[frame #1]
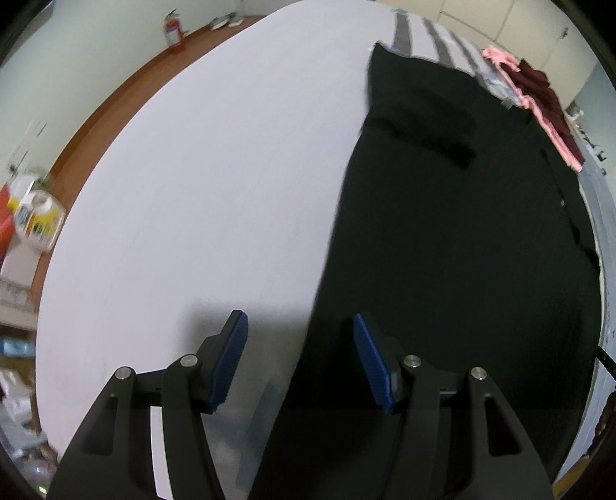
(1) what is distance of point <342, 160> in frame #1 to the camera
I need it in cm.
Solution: 19.9 centimetres
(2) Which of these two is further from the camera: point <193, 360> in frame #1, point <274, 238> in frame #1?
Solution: Point <274, 238> in frame #1
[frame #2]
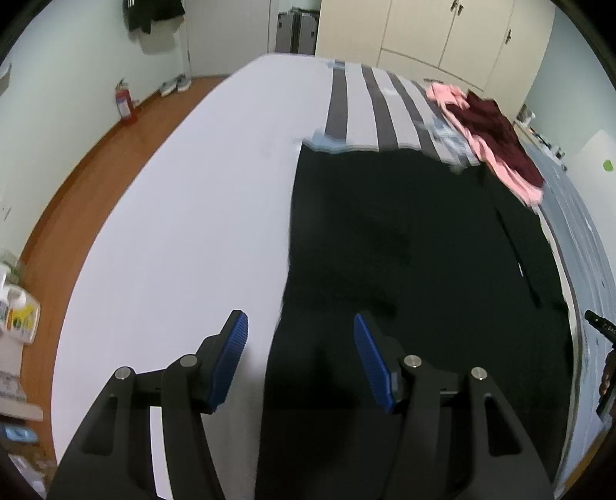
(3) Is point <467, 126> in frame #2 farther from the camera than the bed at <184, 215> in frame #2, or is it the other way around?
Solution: Point <467, 126> in frame #2
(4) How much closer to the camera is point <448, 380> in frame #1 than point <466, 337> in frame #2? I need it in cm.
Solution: 16.8 centimetres
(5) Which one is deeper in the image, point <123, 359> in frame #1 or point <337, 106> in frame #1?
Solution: Point <337, 106> in frame #1
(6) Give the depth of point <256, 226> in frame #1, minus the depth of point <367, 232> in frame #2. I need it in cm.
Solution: -11.8 centimetres
